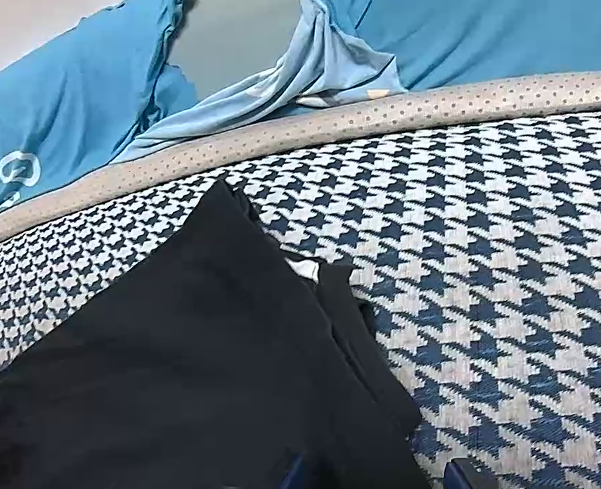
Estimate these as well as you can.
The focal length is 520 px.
[request] whether the surface at (x=357, y=142) is farther from the viewer than the surface at (x=18, y=129)
True or false?
[reply] False.
[request] Could you estimate how far the surface at (x=290, y=67) is from the camera? Measure in inches.
[reply] Around 17.0 inches.
[request] camera to the surface at (x=335, y=21) distance pls
Measure in inches.
[reply] Around 16.3 inches.
[request] Looking at this photo, what's the depth of the surface at (x=547, y=38)? Measure in inches.
[reply] Around 14.8 inches.
[request] Along the viewing direction, how far away is the surface at (x=266, y=436)? Measure in inches.
[reply] Around 7.6 inches.
[request] Find the depth of the surface at (x=49, y=259). Measure in inches.
[reply] Around 18.2 inches.
[request] how far is it the surface at (x=49, y=259) to the surface at (x=357, y=142)
Measure in inches.
[reply] Around 11.8 inches.
